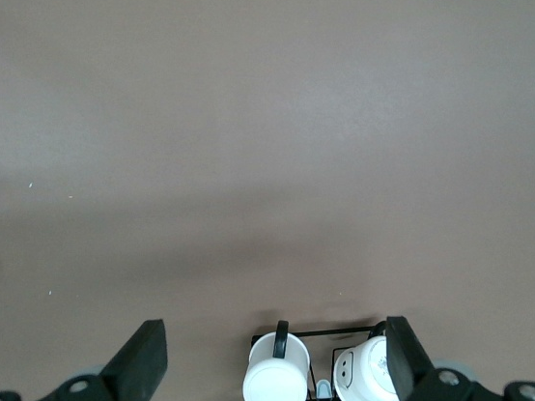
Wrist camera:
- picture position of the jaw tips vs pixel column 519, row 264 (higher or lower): lower
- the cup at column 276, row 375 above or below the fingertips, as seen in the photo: below
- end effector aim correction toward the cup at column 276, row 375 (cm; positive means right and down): (-2, +23)
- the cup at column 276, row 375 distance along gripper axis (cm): 31
